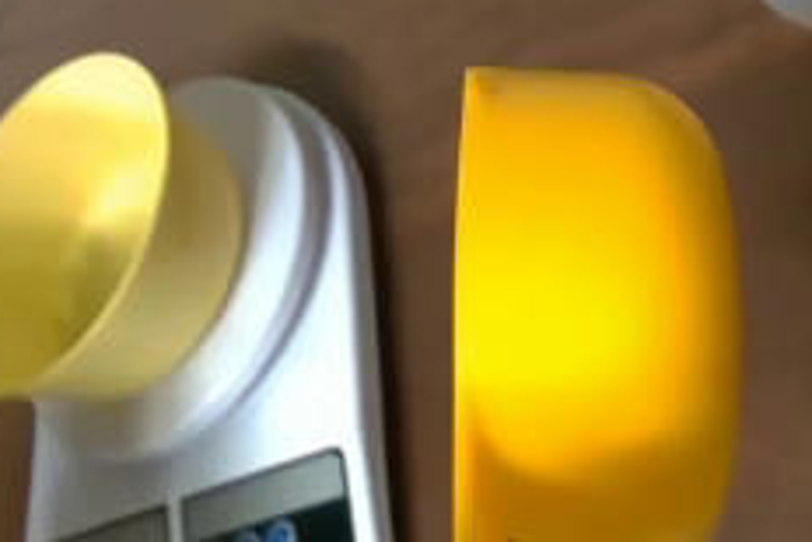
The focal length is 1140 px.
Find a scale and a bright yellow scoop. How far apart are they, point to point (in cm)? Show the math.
Scale: pixel (208, 526), depth ≈ 36.0 cm
Bright yellow scoop: pixel (596, 298), depth ≈ 11.1 cm
Offset across the image ≈ 11.9 cm
Depth offset = 36.0 - 11.1 = 24.9 cm
Distance = √(offset across the image² + depth offset²) = √(11.9² + 24.9²) = 27.6 cm
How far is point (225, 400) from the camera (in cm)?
36.3
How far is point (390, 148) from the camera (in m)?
0.407
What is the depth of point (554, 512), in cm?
11.0
